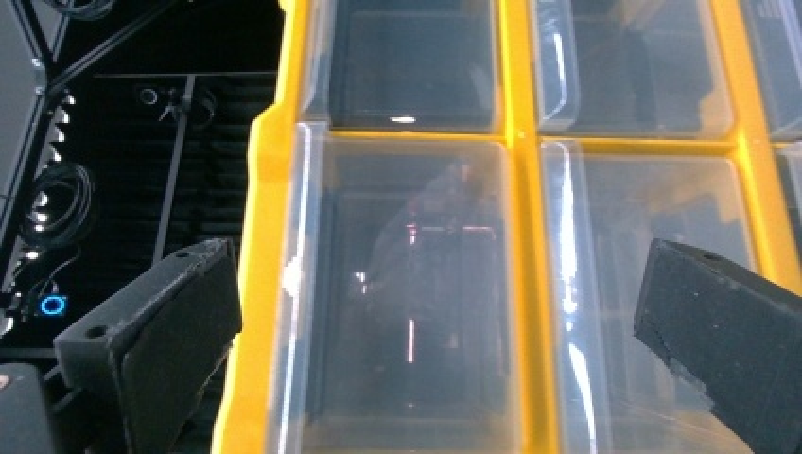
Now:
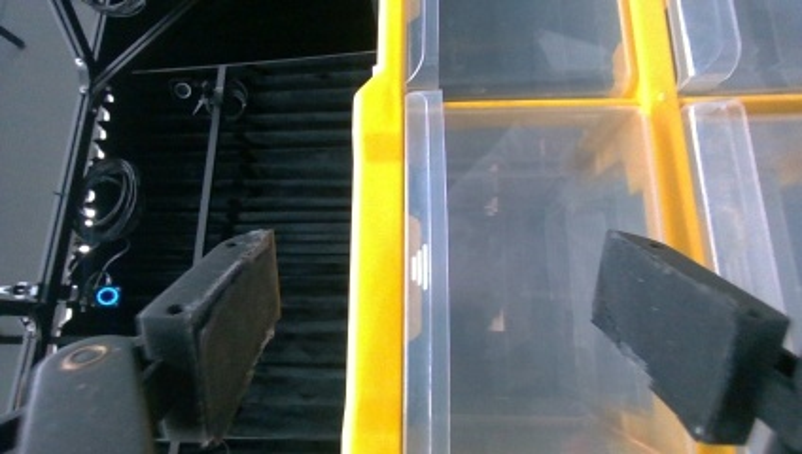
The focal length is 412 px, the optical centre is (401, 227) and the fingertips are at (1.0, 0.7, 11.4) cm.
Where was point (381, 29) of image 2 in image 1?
[282, 63]
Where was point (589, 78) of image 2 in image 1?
[470, 114]
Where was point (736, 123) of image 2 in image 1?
[574, 163]
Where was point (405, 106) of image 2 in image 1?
[295, 134]
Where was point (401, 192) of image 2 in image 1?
[284, 210]
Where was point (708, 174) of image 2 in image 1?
[552, 207]
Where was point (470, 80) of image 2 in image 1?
[365, 111]
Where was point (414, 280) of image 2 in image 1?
[288, 290]
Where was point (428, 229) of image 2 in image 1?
[300, 243]
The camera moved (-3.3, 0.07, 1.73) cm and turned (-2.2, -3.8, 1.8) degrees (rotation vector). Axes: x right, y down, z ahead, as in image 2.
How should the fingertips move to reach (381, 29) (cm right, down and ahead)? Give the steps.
In image 1: (282, 63)
Lens distortion: small
With the camera's turn undone = (282, 63) rotated by (2.2, 3.8, -1.8) degrees = (304, 51)
Shift in x = 304 − 381 = -77 px
Pixels from centre = 304 − 401 = -97 px
Depth = (focal length × move right − pixels from centre × move ahead) ÷ shift = (412 × (-3.3) − (-97) × 1.73) ÷ (-77) = (-1359.6 − (-167.81)) ÷ (-77) = -1191.79 ÷ (-77) = 15.5 cm
Right of the camera = (x − centre x) × depth ÷ focal length = (381 − 401) × 15.5 ÷ 412 = -0.8 cm
Down from the camera = (y − centre y) × depth ÷ focal length = (29 − 227) × 15.5 ÷ 412 = -7.4 cm
From the fingertips = (right, down, depth) − fingertips = (-0.8, -7.4, 15.5) − (1.0, 0.7, 11.4) = (-1.8, -8.1, 4.1) cm
Between the fingers? no
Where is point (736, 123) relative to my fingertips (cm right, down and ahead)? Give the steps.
In image 1: (574, 163)
Lens distortion: small
With the camera's turn undone = (574, 163) rotated by (2.2, 3.8, -1.8) degrees = (606, 138)
Shift in x = 606 − 736 = -130 px
Pixels from centre = 606 − 401 = 205 px
Depth = (focal length × move right − pixels from centre × move ahead) ÷ shift = (412 × (-3.3) − 205 × 1.73) ÷ (-130) = (-1359.6 − 354.65) ÷ (-130) = -1714.25 ÷ (-130) = 13.2 cm
Right of the camera ≈ 10.9 cm
Down from the camera ≈ -3.4 cm
From the fingertips = (right, down, depth) − fingertips = (10.9, -3.4, 13.2) − (1.0, 0.7, 11.4) = (9.9, -4.1, 1.8) cm
Between the fingers? no
